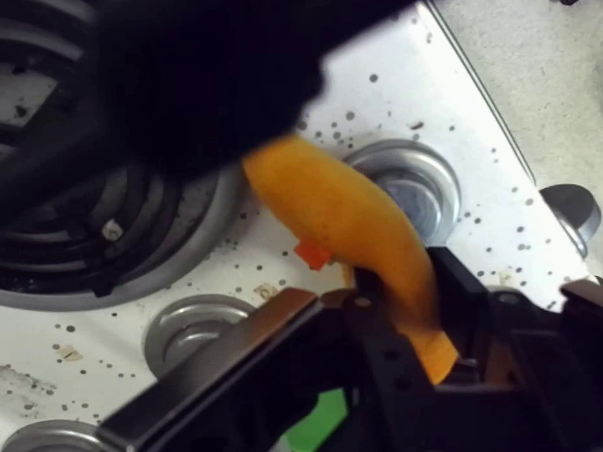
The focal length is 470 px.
Quick one: depth of point (453, 65)? about 5.6 inches
What depth does the camera see point (9, 118) at? about 5.6 inches
Give the 3D distance separating point (120, 370) and point (560, 10). about 30.2 inches
Depth reading at point (120, 370)? about 7.6 inches
How far off is point (136, 332) from whoever took this picture? about 7.3 inches
Depth reading at point (599, 440)? about 2.7 inches
How far is point (142, 275) from me, looking through this camera? about 6.2 inches
